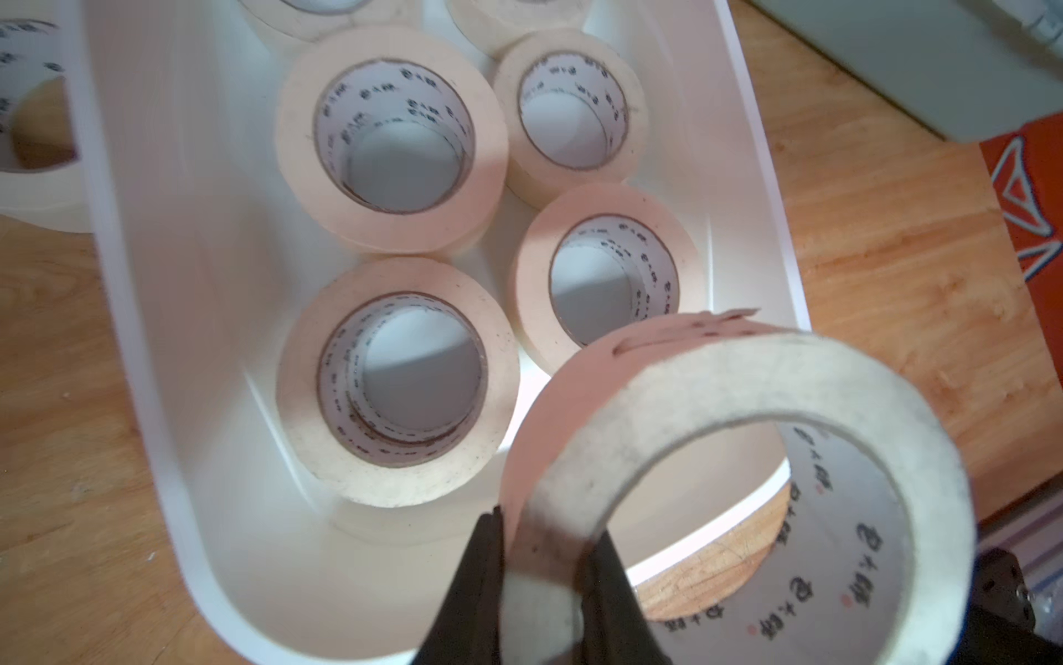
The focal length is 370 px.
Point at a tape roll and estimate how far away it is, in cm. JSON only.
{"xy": [393, 437], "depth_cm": 21.5}
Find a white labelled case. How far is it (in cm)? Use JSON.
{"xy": [319, 578], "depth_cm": 18.4}
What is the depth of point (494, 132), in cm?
20.3
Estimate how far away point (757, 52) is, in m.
0.345
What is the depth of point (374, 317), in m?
0.210
